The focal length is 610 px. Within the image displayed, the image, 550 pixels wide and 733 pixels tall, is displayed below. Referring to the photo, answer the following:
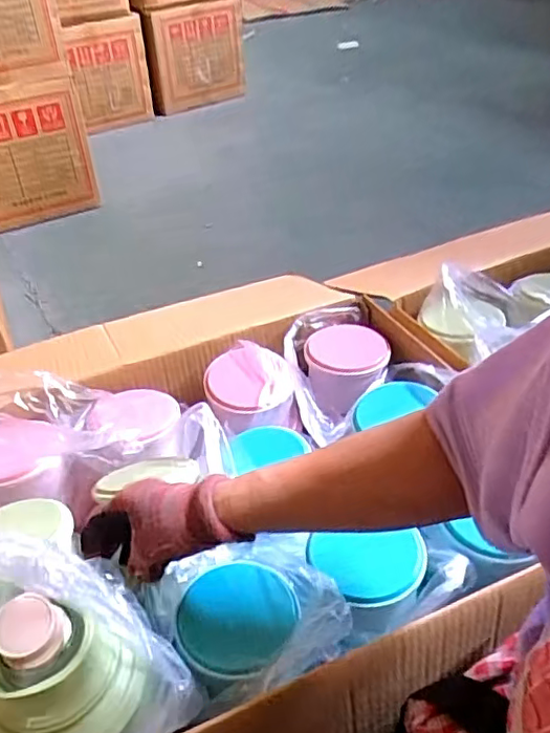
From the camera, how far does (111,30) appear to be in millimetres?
2355

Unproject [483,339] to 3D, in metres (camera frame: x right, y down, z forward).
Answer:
(0.229, -0.029, 0.689)

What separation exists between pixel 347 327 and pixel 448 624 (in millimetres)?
406

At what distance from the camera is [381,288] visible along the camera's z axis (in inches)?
40.91

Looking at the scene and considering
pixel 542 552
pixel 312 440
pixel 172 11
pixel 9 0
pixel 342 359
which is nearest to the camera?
pixel 542 552

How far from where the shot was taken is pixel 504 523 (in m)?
0.34

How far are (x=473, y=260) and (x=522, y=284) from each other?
28.5 centimetres

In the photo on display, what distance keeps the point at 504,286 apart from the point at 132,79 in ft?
7.36

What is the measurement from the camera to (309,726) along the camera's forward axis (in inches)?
18.04

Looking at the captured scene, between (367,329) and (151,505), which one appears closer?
(151,505)

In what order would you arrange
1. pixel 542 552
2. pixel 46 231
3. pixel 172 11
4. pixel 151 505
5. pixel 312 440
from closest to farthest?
pixel 542 552 → pixel 151 505 → pixel 312 440 → pixel 46 231 → pixel 172 11

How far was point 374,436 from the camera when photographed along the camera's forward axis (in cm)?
43.5

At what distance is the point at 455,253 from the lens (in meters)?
1.06

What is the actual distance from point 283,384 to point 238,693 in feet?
1.11

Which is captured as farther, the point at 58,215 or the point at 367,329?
the point at 58,215

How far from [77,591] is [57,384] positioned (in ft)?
1.20

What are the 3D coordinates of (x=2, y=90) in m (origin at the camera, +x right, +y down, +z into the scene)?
(-0.740, -0.747, 1.670)

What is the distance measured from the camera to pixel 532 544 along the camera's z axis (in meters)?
0.28

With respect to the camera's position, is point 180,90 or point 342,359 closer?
point 342,359

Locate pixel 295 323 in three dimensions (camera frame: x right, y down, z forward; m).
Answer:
(0.026, -0.053, 0.774)

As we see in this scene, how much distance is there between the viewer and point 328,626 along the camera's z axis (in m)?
0.48

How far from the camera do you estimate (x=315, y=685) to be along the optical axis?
0.44 m

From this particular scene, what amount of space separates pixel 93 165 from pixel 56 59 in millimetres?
331
